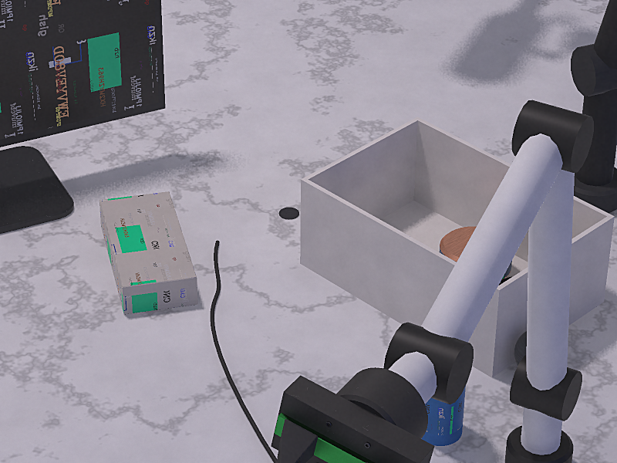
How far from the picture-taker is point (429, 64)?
263.9 centimetres

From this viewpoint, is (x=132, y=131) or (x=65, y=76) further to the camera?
(x=132, y=131)

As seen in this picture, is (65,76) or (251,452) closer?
(251,452)

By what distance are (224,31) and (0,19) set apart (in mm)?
547

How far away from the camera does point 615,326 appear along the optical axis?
214.9 cm

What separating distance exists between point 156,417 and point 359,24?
91.0cm

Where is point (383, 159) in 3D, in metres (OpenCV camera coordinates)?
(0.091, -0.087, 2.267)

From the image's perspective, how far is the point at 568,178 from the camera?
1.682m

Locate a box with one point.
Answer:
(148,253)

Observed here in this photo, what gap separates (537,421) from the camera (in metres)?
1.891

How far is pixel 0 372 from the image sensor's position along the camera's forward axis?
2070 millimetres

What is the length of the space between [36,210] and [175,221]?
0.190 meters

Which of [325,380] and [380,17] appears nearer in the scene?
[325,380]

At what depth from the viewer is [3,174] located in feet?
7.801

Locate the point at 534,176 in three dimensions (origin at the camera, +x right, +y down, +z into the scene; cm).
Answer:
(19.5, -4.7, 161.9)

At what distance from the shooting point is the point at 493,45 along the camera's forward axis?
2.685 metres

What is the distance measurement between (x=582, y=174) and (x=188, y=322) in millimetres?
537

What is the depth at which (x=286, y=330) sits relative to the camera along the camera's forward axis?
213.6 centimetres
